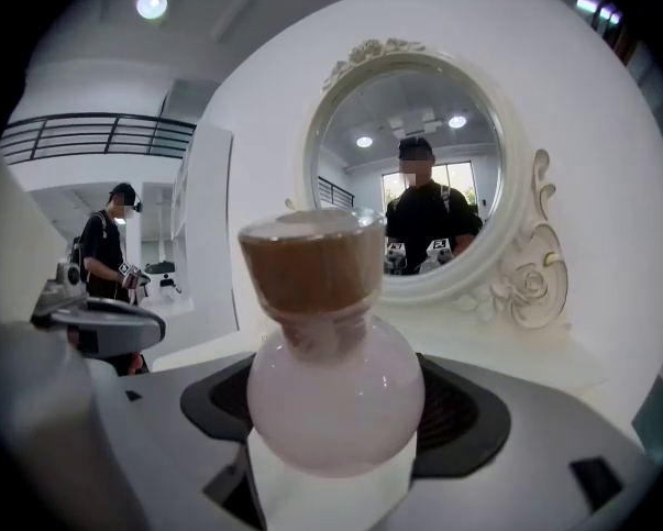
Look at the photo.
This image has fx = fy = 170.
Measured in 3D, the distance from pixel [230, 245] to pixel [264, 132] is 63.3 centimetres.
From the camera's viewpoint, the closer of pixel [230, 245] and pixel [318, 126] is pixel [318, 126].
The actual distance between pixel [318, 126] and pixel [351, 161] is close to 444.1 centimetres.
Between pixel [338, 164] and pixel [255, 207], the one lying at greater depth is pixel [338, 164].
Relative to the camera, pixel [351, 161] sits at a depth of 407.9 centimetres.
